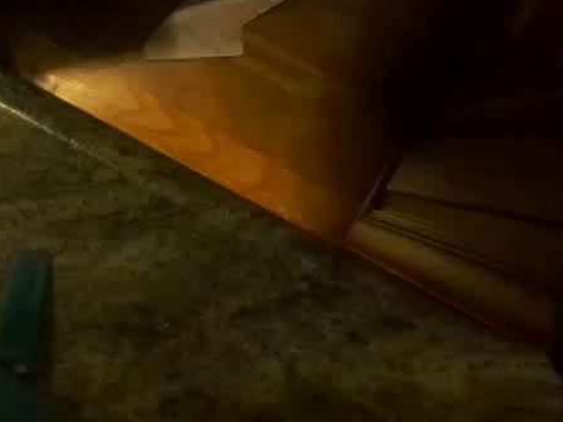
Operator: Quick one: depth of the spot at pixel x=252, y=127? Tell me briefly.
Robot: Close to 132 cm.
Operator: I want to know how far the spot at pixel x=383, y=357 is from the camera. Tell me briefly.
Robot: About 50 cm.
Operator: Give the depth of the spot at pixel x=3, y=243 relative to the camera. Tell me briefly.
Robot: 47 cm.
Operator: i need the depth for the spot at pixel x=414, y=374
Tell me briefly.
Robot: Depth: 50 cm.
